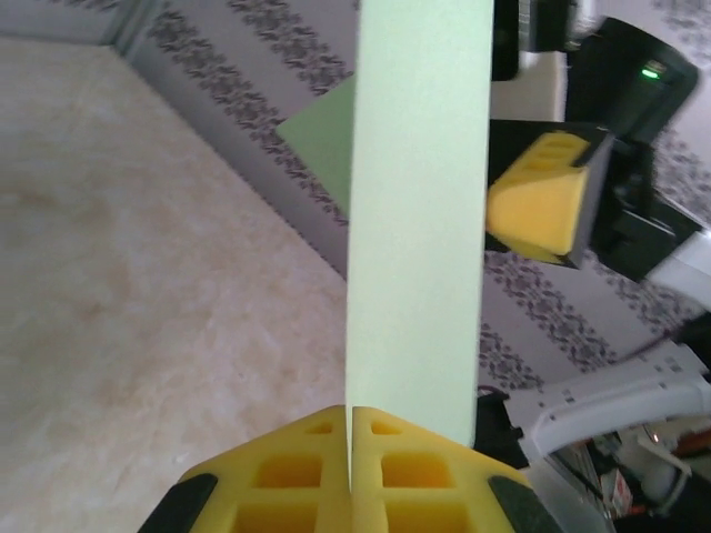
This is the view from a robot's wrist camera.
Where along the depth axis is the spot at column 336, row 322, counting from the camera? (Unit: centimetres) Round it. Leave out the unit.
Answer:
65
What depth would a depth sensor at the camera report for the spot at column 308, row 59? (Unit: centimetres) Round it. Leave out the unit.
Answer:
69
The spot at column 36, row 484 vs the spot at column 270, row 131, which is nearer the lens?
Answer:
spot at column 36, row 484
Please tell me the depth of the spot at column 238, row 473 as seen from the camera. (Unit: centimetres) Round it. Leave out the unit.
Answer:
6
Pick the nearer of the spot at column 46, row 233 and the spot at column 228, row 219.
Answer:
spot at column 46, row 233
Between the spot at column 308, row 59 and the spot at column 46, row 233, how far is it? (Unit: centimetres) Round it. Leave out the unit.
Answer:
47
